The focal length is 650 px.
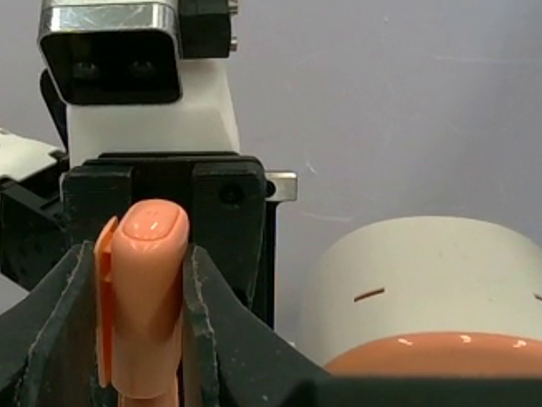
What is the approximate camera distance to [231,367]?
0.081m

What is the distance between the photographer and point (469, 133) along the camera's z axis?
73.7 centimetres

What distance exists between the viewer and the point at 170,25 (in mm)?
187

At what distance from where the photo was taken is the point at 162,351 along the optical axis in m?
0.140

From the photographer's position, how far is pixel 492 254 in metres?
0.499

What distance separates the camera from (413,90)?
71.8cm

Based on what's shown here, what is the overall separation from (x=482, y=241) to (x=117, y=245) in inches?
16.90

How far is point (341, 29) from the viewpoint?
0.691 meters

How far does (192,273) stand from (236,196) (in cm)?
8.0

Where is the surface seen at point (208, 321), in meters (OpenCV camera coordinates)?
(-0.010, 0.018, 0.099)

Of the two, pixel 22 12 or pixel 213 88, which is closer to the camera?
pixel 213 88

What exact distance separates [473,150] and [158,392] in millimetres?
654

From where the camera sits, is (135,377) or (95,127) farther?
(95,127)

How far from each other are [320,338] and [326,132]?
325 millimetres

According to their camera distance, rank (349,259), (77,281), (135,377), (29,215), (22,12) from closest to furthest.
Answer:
(77,281), (135,377), (29,215), (349,259), (22,12)

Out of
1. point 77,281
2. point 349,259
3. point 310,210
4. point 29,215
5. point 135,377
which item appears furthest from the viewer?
point 310,210

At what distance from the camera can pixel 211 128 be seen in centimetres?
22.0

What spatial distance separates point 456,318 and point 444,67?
0.360m

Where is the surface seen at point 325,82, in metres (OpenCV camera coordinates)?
(0.056, -0.131, 0.715)

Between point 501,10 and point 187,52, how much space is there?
0.558 m

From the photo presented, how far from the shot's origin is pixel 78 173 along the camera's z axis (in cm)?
19.7

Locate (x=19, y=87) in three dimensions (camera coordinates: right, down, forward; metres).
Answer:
(-0.290, -0.134, 0.715)

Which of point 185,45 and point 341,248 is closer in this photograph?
point 185,45
